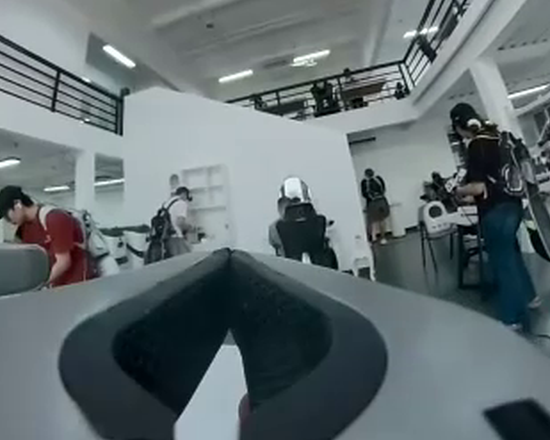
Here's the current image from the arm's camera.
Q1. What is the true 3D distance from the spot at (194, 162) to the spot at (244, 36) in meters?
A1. 4.26

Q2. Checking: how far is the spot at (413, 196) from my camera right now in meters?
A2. 5.33

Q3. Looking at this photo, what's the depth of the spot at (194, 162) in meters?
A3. 3.88

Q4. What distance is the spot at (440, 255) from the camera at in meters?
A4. 3.55

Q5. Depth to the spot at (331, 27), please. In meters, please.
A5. 5.88

